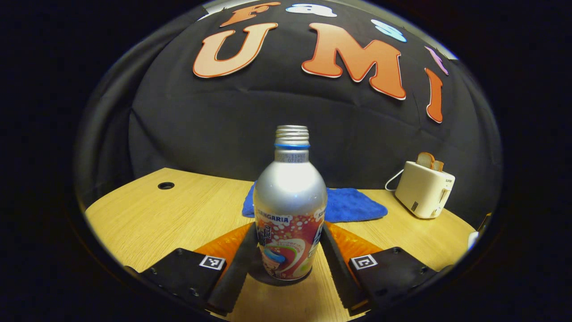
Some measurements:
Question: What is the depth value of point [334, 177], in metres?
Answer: 0.431 metres

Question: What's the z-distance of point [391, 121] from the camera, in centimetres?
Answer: 34.7 centimetres

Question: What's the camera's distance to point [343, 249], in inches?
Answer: 3.3 inches

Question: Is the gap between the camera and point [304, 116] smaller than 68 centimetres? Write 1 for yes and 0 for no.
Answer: 1

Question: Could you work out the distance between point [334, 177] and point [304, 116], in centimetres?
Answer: 22.8 centimetres

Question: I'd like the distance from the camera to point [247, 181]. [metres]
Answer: 0.430 metres

